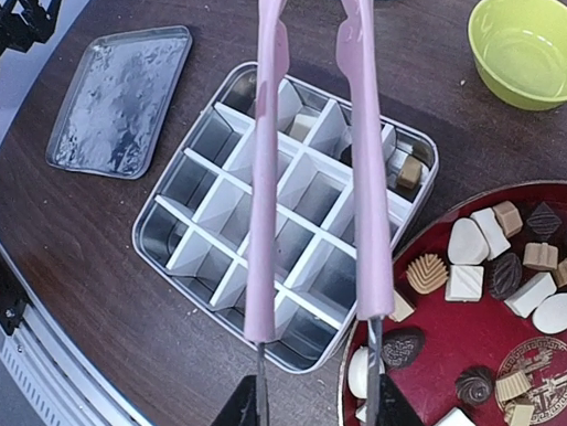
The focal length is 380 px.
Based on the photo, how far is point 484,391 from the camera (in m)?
0.216

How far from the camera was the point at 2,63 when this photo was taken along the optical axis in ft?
1.467

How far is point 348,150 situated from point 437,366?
0.180m

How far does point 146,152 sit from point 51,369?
281 millimetres

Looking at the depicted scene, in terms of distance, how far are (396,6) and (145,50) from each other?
300mm

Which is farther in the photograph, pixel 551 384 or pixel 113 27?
pixel 113 27

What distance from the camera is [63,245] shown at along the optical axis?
1.283ft

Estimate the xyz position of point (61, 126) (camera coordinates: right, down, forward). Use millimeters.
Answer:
(-296, -109, 428)

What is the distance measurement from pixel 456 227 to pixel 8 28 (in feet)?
1.559

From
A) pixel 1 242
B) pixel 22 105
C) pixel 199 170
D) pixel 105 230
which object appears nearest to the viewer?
pixel 199 170

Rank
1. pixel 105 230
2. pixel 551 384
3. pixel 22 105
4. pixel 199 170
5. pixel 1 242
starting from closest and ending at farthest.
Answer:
pixel 551 384 < pixel 199 170 < pixel 105 230 < pixel 1 242 < pixel 22 105

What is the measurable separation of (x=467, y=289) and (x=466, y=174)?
0.093 metres

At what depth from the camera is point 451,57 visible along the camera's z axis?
0.294 metres

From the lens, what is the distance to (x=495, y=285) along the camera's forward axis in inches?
9.11

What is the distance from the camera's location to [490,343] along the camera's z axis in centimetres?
23.5

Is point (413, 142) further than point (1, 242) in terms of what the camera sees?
No

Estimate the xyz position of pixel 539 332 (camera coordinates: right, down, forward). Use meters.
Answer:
(0.189, 0.093, 0.224)

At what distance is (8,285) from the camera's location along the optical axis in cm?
39.8

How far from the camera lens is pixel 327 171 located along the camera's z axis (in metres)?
0.282

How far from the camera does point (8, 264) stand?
1.386 feet

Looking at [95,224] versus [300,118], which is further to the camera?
[95,224]

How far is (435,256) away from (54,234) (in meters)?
0.415

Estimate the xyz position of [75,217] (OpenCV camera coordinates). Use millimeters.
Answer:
(-243, 9, 393)
